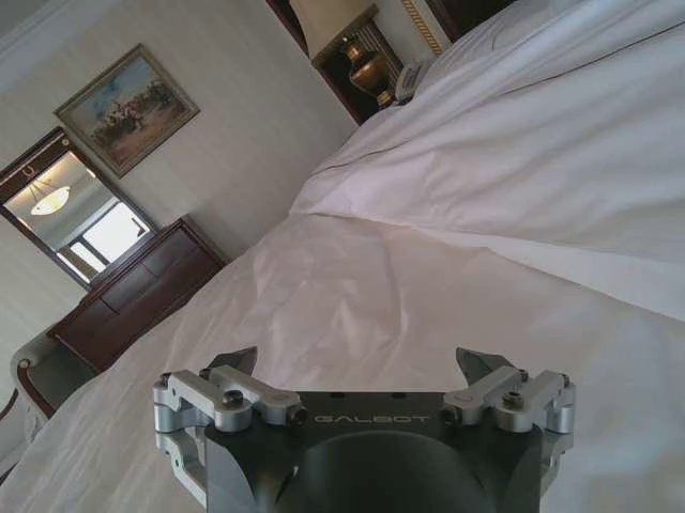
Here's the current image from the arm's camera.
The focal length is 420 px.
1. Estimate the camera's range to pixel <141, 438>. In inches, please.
25.9 in
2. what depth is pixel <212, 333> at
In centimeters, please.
85.5 cm
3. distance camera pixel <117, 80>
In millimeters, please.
3025 mm
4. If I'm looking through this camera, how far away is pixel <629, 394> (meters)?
0.222 m
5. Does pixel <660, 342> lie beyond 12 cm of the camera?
yes
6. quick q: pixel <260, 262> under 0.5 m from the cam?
no
